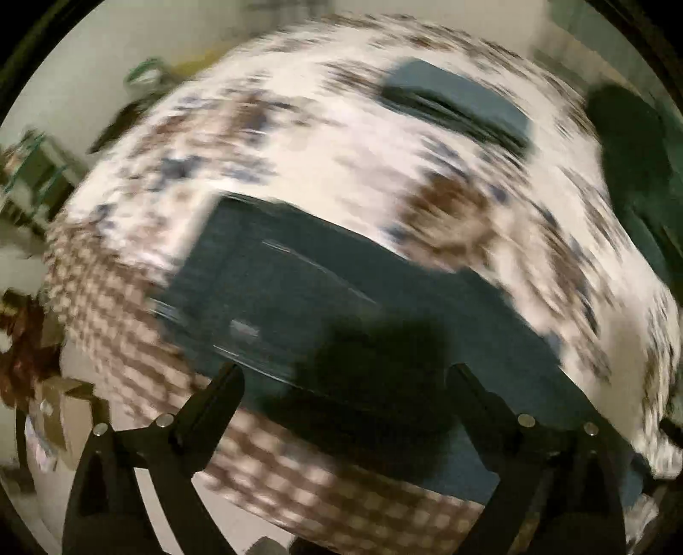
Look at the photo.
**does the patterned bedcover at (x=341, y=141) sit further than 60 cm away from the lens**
nope

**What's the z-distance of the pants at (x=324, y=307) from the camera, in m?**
About 0.265 m.

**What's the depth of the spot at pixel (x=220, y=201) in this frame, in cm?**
The depth is 31.4 cm.

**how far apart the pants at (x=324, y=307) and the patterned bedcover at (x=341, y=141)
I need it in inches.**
They're about 10.6 in apart.

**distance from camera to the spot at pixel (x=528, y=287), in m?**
I'd say 0.290 m.

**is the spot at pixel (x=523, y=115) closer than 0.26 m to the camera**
nope

